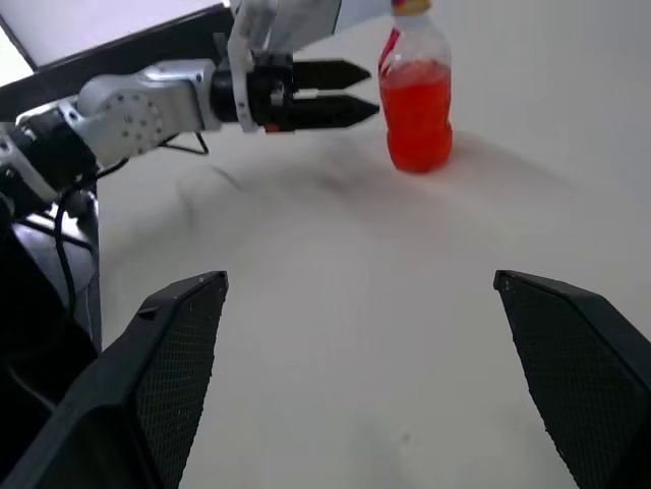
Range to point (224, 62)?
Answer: Point (224, 62) sits 36.0 cm from the camera.
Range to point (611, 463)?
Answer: Point (611, 463) sits 6.3 cm from the camera.
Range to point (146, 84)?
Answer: Point (146, 84) sits 34.7 cm from the camera.
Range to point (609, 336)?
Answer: Point (609, 336) sits 6.6 cm from the camera.
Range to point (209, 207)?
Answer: Point (209, 207) sits 42.7 cm from the camera.
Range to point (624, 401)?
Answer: Point (624, 401) sits 6.1 cm from the camera.
